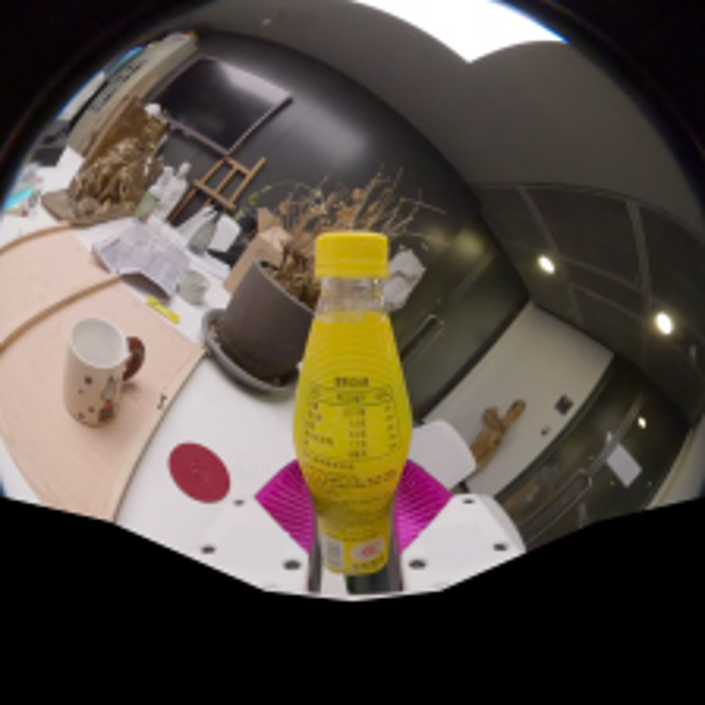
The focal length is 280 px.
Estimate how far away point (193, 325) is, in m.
0.55
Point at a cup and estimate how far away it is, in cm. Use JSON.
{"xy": [193, 287], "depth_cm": 59.0}
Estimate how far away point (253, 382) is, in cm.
50.2
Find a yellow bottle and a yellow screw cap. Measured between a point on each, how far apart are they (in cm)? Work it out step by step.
Yellow bottle: pixel (354, 413), depth ≈ 10.0 cm
Yellow screw cap: pixel (350, 256), depth ≈ 9.7 cm
Gap in the image plane ≈ 5.8 cm
Depth gap = 10.0 − 9.7 = 0.3 cm
Distance = √(gap in the image plane² + depth gap²) = √(5.8² + 0.3²) = 5.8 cm
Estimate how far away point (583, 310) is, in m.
2.36
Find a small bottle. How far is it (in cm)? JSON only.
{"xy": [152, 196], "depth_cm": 61.5}
